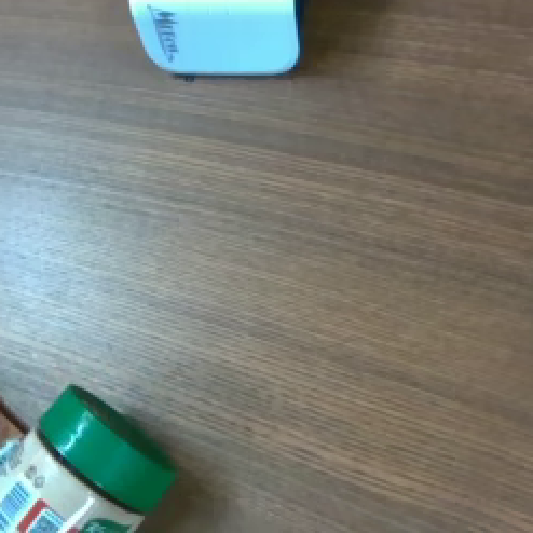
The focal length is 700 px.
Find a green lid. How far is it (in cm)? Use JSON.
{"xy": [89, 432], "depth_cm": 29.8}
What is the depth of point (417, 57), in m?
0.370
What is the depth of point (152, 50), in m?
0.398
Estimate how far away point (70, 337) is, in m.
0.389
